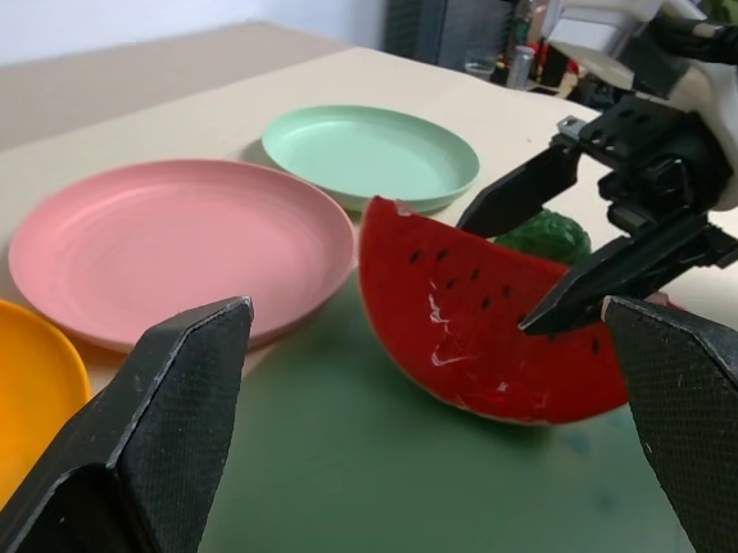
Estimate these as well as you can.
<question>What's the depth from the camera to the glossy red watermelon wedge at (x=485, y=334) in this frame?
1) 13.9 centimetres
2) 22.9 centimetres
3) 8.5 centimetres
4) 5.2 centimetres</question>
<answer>2) 22.9 centimetres</answer>
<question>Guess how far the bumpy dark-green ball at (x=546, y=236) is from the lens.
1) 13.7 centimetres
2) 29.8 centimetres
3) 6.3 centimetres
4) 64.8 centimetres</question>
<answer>2) 29.8 centimetres</answer>
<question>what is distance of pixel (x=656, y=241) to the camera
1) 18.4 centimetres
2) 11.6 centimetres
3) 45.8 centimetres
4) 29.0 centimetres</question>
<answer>1) 18.4 centimetres</answer>
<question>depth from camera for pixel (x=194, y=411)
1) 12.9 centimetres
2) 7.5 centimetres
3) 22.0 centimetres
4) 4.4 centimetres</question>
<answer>2) 7.5 centimetres</answer>
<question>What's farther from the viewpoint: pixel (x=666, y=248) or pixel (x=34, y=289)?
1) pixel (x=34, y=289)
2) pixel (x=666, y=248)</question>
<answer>1) pixel (x=34, y=289)</answer>
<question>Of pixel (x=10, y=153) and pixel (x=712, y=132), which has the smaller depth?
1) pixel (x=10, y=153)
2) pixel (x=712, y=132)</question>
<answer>2) pixel (x=712, y=132)</answer>
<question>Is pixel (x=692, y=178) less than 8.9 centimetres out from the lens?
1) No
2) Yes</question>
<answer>1) No</answer>
